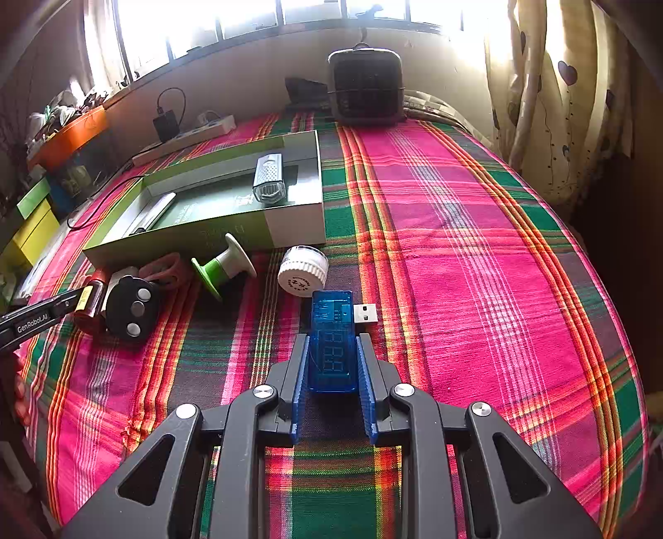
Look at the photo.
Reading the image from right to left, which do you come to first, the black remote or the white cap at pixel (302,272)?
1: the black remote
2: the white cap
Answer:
2
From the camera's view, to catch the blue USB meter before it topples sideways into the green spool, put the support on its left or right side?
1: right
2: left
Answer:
2
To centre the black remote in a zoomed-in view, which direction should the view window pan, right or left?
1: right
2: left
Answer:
2
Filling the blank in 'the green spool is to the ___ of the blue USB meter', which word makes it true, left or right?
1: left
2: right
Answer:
1
